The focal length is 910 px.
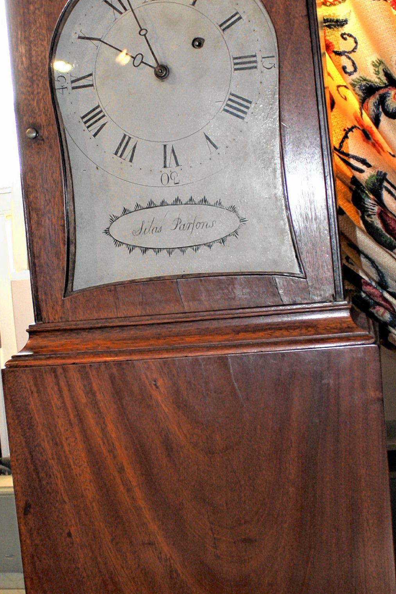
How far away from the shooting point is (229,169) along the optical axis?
0.87 metres

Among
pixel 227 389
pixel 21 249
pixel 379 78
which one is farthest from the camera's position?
pixel 21 249

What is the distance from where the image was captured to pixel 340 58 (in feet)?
3.52

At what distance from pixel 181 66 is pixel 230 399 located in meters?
0.33

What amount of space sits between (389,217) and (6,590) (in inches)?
29.7

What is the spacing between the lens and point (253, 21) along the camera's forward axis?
86cm

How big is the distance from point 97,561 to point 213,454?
162 mm

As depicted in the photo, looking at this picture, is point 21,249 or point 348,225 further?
point 21,249

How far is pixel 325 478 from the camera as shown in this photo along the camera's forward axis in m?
0.85

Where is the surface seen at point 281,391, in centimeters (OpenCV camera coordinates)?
(8, 9, 85)

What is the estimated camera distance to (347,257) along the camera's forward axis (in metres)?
1.16

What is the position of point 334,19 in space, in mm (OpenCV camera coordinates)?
(162, -328, 1071)

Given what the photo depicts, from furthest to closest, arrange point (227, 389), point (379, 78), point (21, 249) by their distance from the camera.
point (21, 249)
point (379, 78)
point (227, 389)

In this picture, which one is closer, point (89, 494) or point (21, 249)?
point (89, 494)

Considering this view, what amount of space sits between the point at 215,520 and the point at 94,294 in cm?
25

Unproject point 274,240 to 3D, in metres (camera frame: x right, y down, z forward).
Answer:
(0.07, -0.05, 0.87)

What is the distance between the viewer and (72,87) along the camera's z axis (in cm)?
90

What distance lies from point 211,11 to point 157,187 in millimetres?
177

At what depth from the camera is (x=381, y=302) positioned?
1.15 meters

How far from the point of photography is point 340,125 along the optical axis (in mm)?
1113

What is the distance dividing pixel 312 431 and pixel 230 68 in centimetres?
35

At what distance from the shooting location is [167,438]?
2.86 ft
